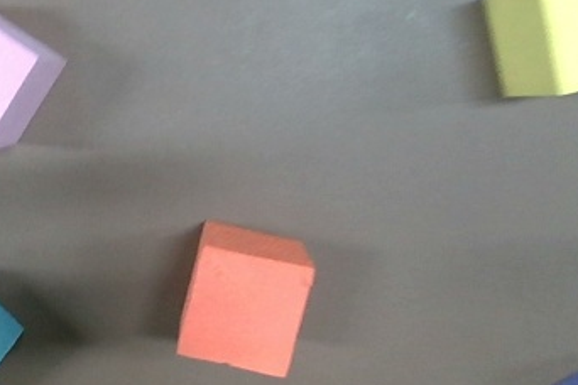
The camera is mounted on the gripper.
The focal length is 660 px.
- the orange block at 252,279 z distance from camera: 33.7 cm
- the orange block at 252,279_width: 5.9 cm
